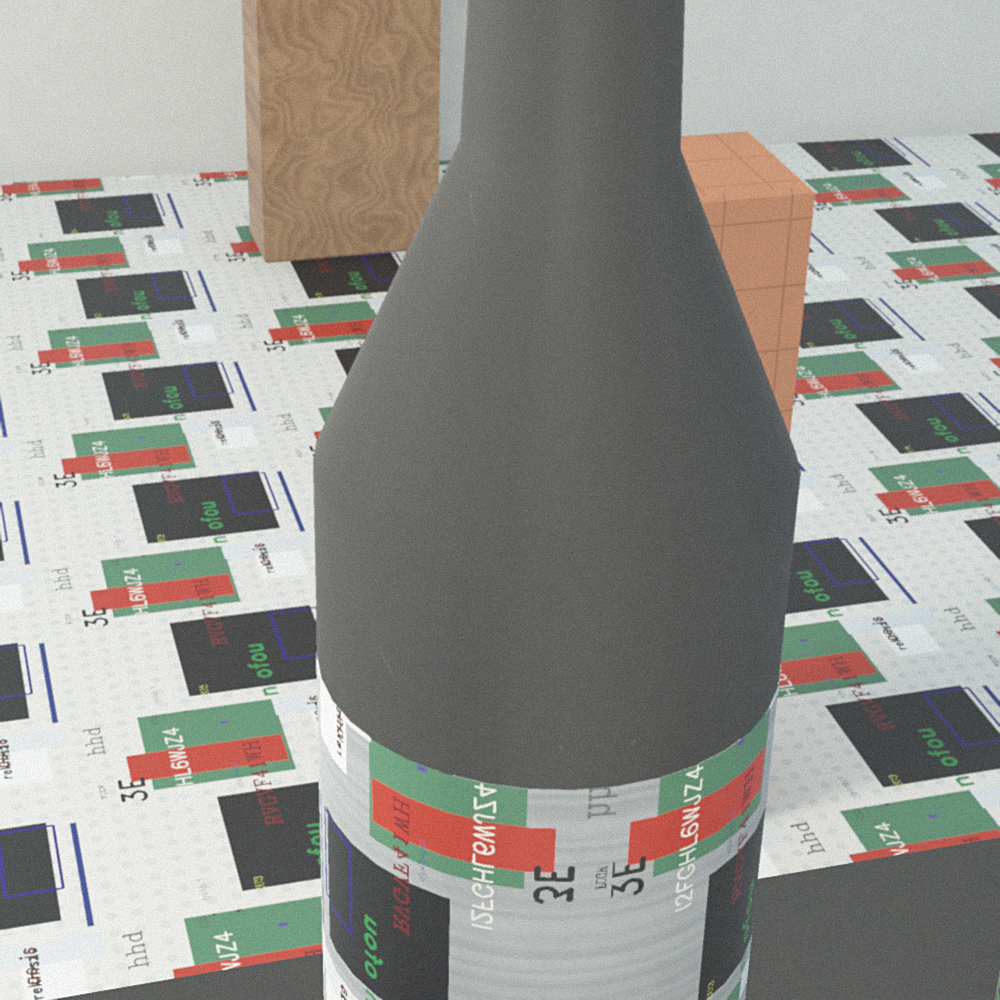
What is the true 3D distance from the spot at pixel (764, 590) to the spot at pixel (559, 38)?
Looks like 3.5 inches.
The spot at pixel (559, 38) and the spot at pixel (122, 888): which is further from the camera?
The spot at pixel (122, 888) is further away.
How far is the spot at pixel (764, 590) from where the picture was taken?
I'd say 12.5 inches.
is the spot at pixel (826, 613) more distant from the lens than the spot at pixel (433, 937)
Yes
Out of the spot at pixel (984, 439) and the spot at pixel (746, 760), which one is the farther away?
the spot at pixel (984, 439)
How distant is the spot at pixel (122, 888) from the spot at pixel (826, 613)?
About 31.0 inches.
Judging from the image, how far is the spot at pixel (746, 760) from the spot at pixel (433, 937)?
About 2.2 inches.
